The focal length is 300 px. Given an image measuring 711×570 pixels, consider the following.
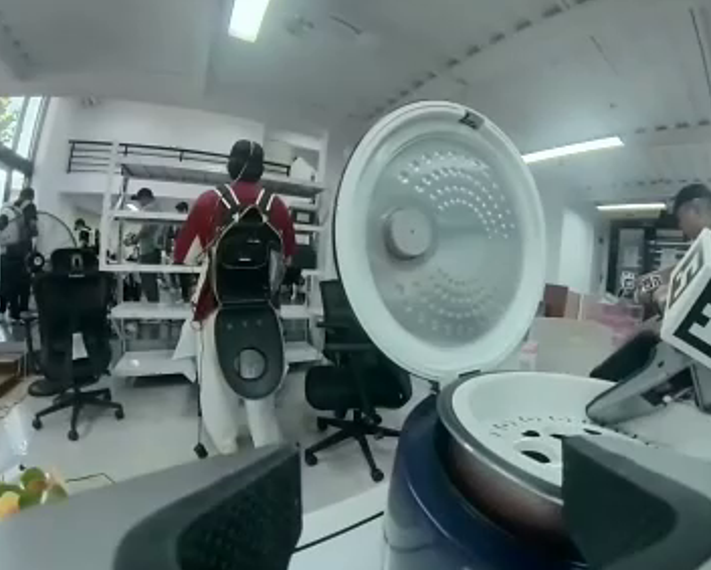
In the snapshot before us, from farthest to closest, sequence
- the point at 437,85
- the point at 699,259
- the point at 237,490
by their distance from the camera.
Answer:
the point at 437,85, the point at 699,259, the point at 237,490

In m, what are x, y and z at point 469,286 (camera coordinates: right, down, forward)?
(0.114, 0.000, 0.292)

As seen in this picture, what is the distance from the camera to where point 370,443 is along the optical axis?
1.820 meters

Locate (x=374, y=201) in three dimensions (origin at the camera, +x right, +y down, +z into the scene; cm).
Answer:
(1.4, -6.6, 23.7)

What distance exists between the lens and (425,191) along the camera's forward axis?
0.866ft

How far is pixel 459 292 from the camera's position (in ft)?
0.937

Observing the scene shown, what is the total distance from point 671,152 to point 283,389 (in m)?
5.164

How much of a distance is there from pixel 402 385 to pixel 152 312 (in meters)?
2.281

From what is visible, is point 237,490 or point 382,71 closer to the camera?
point 237,490

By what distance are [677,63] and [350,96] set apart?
10.004ft

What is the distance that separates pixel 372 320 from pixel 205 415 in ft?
6.033

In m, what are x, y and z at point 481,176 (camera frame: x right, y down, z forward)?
(0.129, -0.117, 0.294)

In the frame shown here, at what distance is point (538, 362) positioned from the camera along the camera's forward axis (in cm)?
119.7

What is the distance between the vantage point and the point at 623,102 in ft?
6.381

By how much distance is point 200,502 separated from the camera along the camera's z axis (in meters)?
0.050

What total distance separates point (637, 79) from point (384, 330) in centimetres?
318.9

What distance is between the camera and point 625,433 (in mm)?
191

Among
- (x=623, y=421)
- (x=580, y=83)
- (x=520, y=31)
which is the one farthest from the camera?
(x=580, y=83)

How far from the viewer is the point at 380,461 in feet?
5.370

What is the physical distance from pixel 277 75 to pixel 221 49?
1.975 feet

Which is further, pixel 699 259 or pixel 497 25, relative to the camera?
pixel 497 25

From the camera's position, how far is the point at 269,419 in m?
1.724

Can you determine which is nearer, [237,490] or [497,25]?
[237,490]
